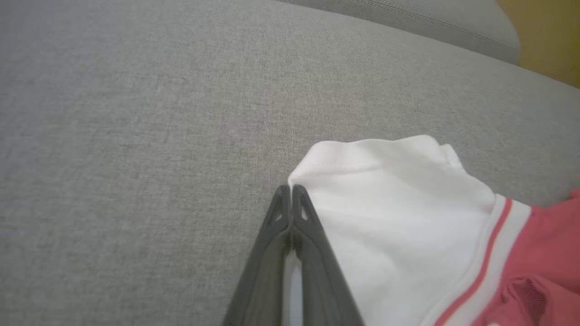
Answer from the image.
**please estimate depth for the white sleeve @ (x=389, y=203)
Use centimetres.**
11.1

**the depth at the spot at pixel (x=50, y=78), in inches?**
4.5

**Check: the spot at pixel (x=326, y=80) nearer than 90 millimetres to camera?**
No.

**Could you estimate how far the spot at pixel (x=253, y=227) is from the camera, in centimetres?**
9.6

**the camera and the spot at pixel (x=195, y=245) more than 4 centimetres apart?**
Yes.

